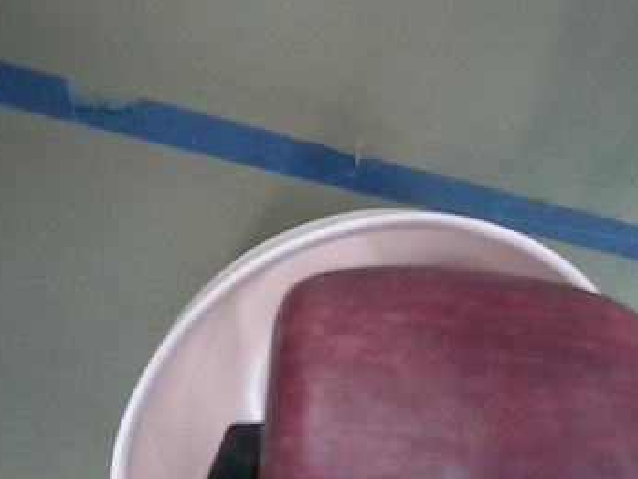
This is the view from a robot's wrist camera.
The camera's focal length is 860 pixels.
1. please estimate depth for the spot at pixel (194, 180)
21.7cm
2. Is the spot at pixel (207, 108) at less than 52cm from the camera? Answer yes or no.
Yes
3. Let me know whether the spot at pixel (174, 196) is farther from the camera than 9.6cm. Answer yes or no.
Yes
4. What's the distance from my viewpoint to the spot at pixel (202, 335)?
19.9cm
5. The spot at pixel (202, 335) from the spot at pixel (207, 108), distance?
5.6cm
